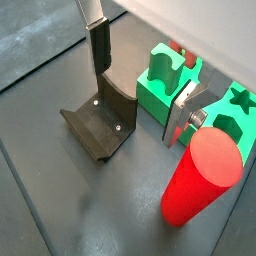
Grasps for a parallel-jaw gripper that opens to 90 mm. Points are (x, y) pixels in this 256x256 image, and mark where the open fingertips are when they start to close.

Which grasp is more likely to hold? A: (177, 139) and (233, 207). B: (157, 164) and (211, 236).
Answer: A

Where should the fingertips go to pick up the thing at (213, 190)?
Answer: [[178, 141], [231, 204]]

